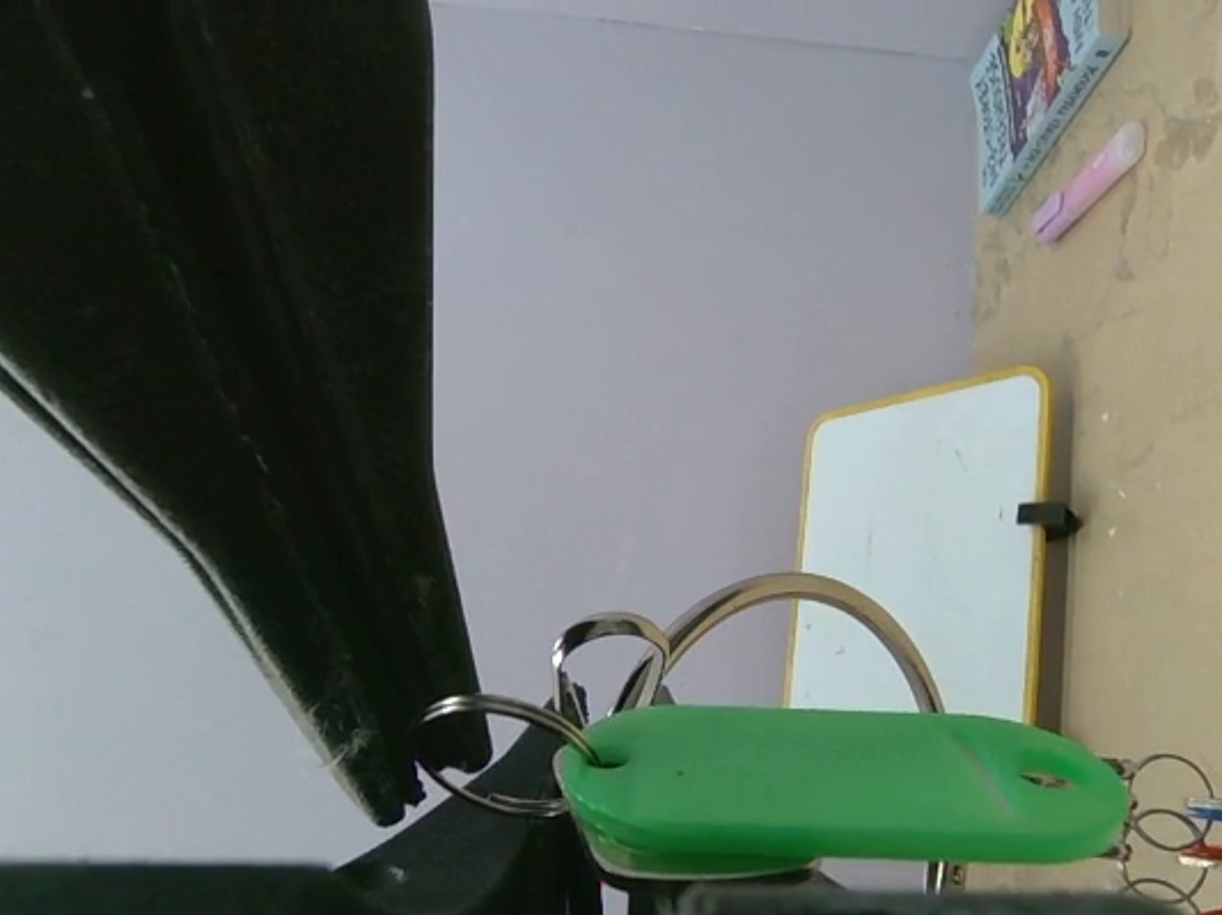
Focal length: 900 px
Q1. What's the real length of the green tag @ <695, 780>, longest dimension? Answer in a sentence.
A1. The maximum extent of the green tag @ <695, 780> is roughly 0.052 m.

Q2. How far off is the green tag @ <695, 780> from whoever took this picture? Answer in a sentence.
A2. The depth of the green tag @ <695, 780> is 0.082 m.

